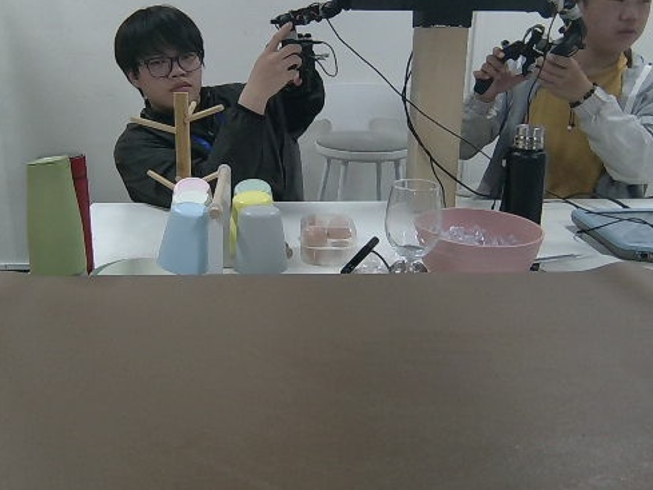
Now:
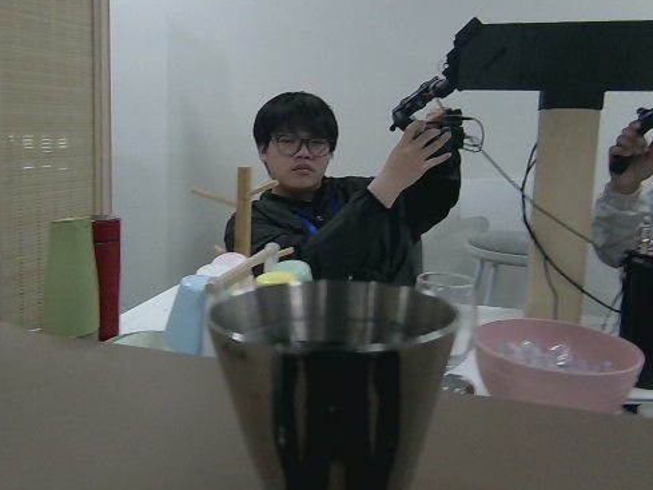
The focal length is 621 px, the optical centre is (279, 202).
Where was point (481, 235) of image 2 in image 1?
[327, 136]
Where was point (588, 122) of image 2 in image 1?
[459, 38]
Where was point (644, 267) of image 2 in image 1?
[522, 159]
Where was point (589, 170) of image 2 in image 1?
[460, 79]
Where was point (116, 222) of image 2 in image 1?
[83, 158]
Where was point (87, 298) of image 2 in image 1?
[76, 236]
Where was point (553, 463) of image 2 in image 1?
[540, 312]
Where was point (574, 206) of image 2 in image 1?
[450, 111]
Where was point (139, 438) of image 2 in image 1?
[237, 349]
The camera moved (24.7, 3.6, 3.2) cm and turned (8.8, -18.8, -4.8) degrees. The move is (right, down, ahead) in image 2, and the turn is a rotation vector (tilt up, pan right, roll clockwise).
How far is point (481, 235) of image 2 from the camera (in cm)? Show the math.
Match in image 1: (327, 136)
Lens distortion: small
Corrected for the turn = (327, 136) rotated by (-8.8, 18.8, 4.8) degrees = (547, 245)
Shift in x = 547 - 481 = 66 px
Pixels from centre = 547 - 279 = 268 px
Depth = (focal length * move right - pixels from centre * move ahead) / shift = (621 * 24.7 - 268 * 3.2) / 66 = (15338.7 - 857.6) / 66 = 14481.1 / 66 = 219.4 cm
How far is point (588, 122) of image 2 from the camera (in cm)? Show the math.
Match in image 1: (459, 38)
Lens distortion: small
Corrected for the turn = (459, 38) rotated by (-8.8, 18.8, 4.8) degrees = (715, 145)
Shift in x = 715 - 588 = 127 px
Pixels from centre = 715 - 279 = 436 px
Depth = (focal length * move right - pixels from centre * move ahead) / shift = (621 * 24.7 - 436 * 3.2) / 127 = (15338.7 - 1395.2) / 127 = 13943.5 / 127 = 109.8 cm
